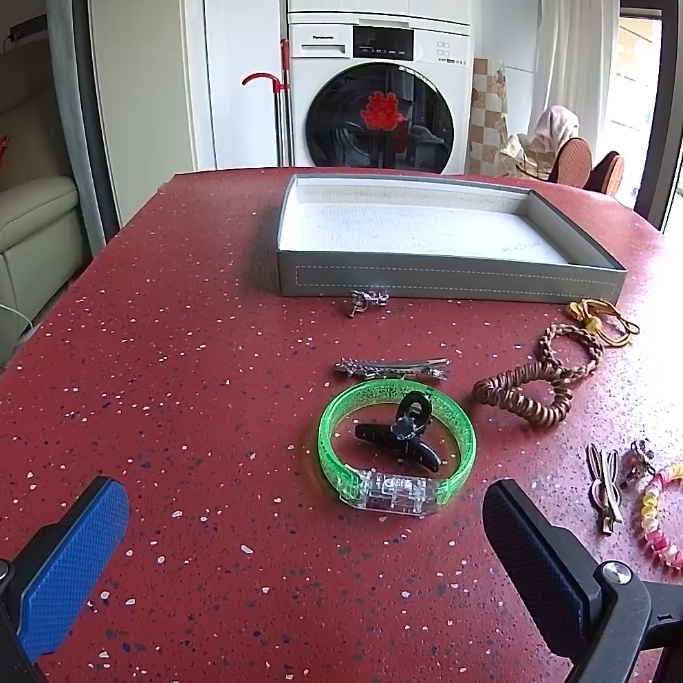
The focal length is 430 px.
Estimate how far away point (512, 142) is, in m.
1.035
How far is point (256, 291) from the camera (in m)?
0.316
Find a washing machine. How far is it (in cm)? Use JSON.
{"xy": [380, 91], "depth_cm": 114.7}
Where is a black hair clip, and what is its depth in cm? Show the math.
Position in the image: (403, 432)
Edge pixels: (396, 450), (421, 393)
Span in the image = √((421 - 396)² + (450 - 393)²) = 62 px
Physical span ≈ 2.9 cm
Depth = focal length · physical span / span in the image = 430 · 2.9 / 62 = 20.1 cm
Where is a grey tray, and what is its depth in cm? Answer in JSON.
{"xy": [410, 236], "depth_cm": 37.9}
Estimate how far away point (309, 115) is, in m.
1.216
